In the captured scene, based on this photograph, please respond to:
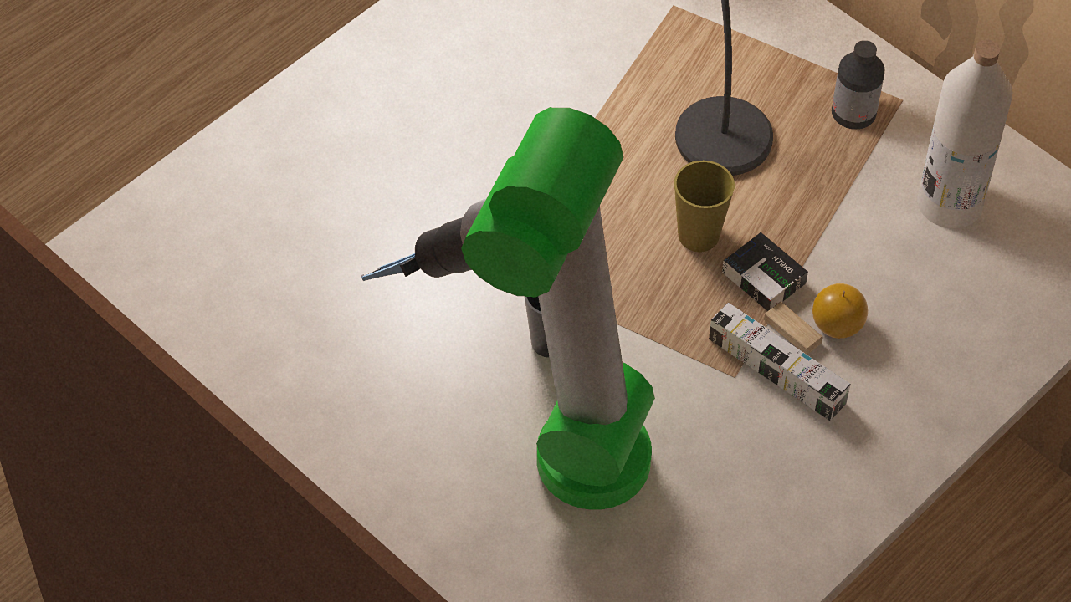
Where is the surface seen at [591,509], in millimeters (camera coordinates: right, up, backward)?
(68, -255, -3042)

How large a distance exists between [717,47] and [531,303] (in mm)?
556

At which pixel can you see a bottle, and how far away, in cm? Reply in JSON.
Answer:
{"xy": [965, 140], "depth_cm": 315.3}

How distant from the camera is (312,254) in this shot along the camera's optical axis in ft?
10.710

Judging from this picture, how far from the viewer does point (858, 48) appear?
10.854ft

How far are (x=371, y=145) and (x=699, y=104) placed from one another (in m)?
0.449

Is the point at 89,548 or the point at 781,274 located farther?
the point at 89,548

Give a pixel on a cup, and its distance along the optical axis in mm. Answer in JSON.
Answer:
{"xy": [702, 203], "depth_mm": 3277}

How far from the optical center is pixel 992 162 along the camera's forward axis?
3215 mm

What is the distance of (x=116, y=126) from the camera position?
444.2 cm

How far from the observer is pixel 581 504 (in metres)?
3.035

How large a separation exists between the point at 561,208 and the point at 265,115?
35.83 inches

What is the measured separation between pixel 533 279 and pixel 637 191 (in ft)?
2.225

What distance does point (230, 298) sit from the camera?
3.222 metres

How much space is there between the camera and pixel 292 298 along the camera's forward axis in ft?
10.576

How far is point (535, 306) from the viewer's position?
3.155 metres

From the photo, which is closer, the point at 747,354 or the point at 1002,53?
the point at 747,354

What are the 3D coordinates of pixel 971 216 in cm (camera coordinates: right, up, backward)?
(57.5, 11.2, -328.9)

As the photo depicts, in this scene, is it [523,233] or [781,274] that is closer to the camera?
[523,233]
